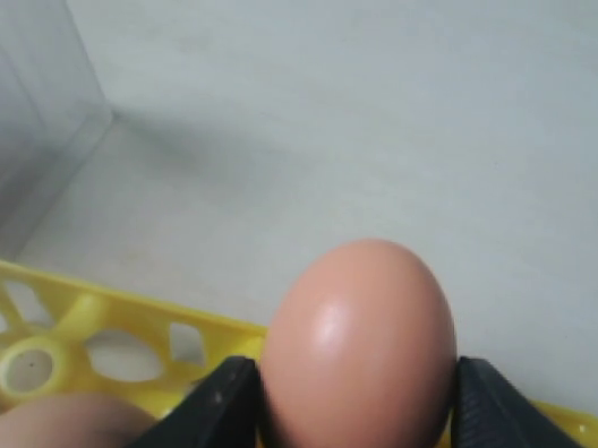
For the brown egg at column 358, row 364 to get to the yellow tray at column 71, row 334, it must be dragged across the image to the left.
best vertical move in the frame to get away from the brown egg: down
